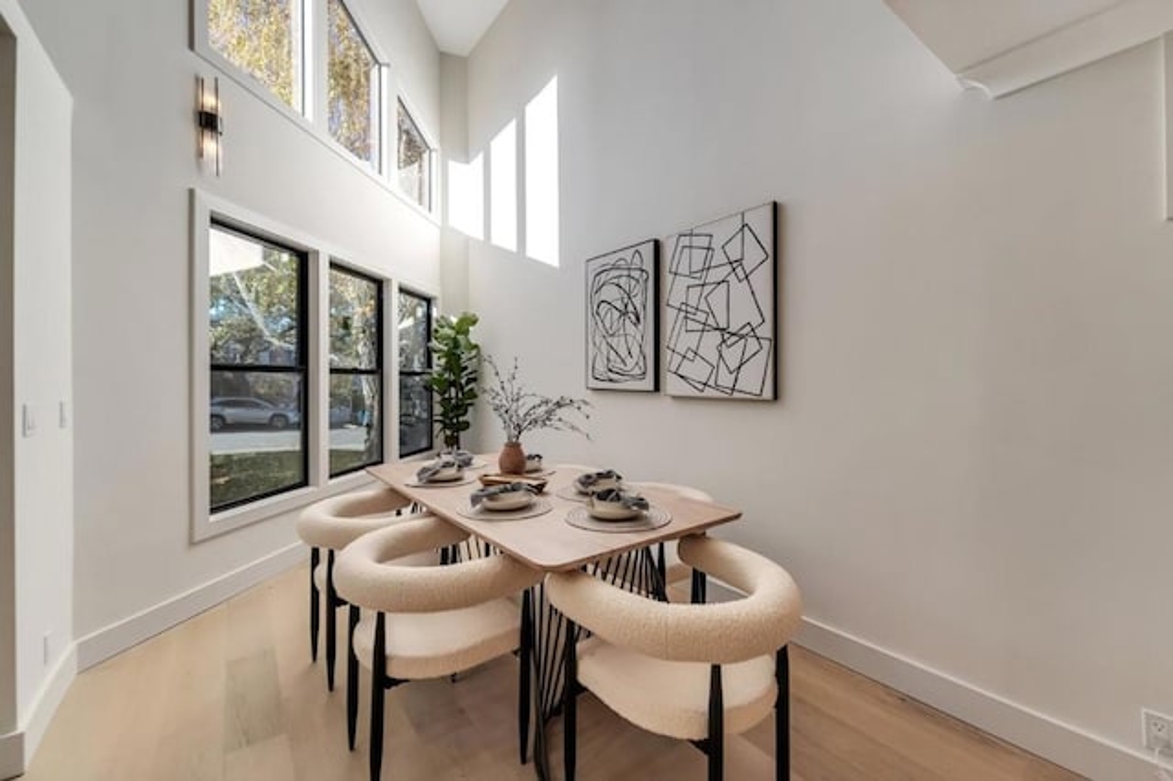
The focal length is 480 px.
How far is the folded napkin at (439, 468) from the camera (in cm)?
231.4
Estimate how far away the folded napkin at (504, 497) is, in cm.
184.3
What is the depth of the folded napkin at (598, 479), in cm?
206.0
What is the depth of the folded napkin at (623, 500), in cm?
171.9
